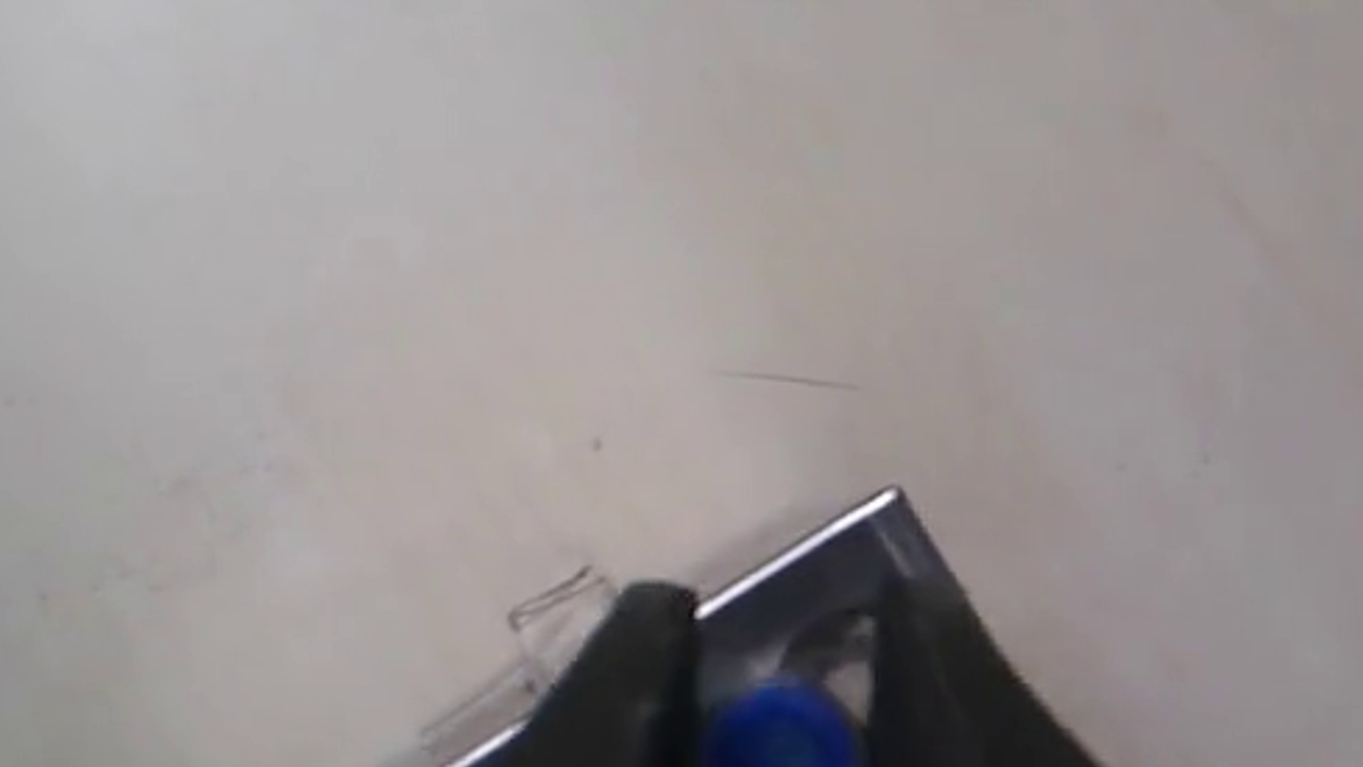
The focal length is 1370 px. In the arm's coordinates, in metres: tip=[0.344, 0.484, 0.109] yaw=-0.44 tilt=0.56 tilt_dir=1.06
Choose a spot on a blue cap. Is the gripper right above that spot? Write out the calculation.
Blue cap: at (779, 748)
Spot straight below the gripper: (789, 678)
Error right in the picture ≈ -0.001 m
Error up in the picture ≈ -0.006 m
Picture right, in the arm's axes = (cos(yaw), sin(yaw)) = (cos(-0.44), sin(-0.44)) = (0.905, -0.426)
Picture up, in the arm's axes = (-sin(yaw), cos(yaw)) = (0.426, 0.905)
Move = error right × picture right + error up × picture up = -0.001 × (0.905, -0.426) + (-0.006) × (0.426, 0.905) = (-0.003, -0.005) m
Target = tip + move = (0.344, 0.484) + (-0.003, -0.005) = (0.341, 0.479) m
Length of the move = √((-0.003)² + (-0.005)²) = 0.006 m
Lined up (within 0.02 m)? 0.006 < 0.02, so yes
